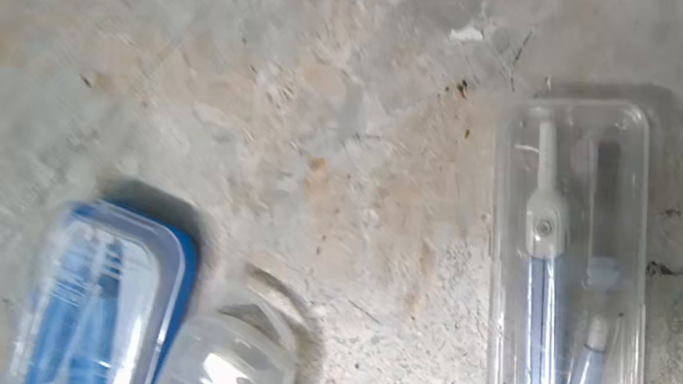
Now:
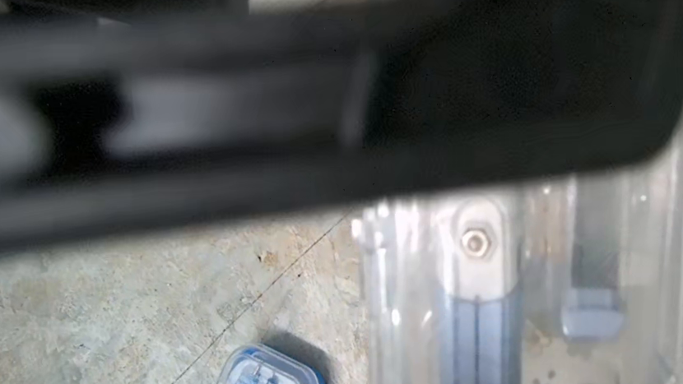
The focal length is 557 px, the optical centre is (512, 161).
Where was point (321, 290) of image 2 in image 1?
[177, 122]
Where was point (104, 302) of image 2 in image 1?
out of view
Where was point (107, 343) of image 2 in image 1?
out of view
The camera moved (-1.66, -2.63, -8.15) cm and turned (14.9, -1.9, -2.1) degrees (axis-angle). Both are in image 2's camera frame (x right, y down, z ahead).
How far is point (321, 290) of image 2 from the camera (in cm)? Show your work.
Same point in image 1: (177, 122)
Lens distortion: small, but non-square pixels can throw off triangulation
Depth ≈ 28.3 cm
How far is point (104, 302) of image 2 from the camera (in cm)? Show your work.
Same point in image 1: out of view, so can't triangulate
Depth ≈ 30.3 cm
